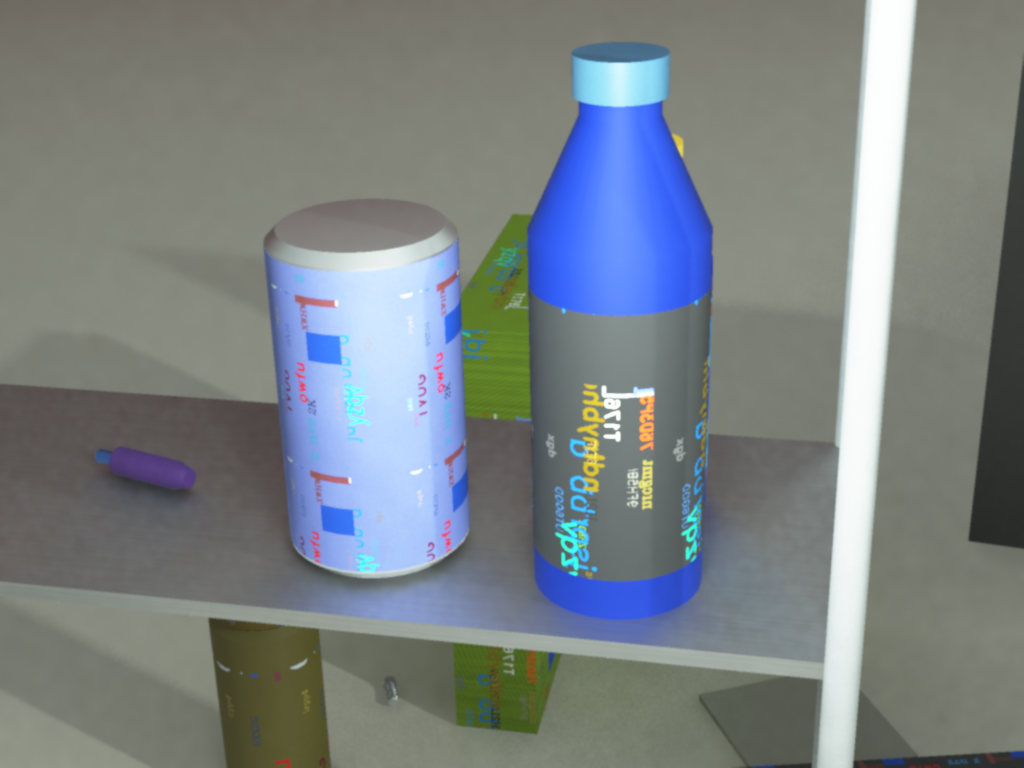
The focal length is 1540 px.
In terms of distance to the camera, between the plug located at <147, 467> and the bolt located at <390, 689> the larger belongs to the bolt.
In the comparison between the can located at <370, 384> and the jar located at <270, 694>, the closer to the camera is the can.
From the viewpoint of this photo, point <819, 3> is 3162 millimetres away.
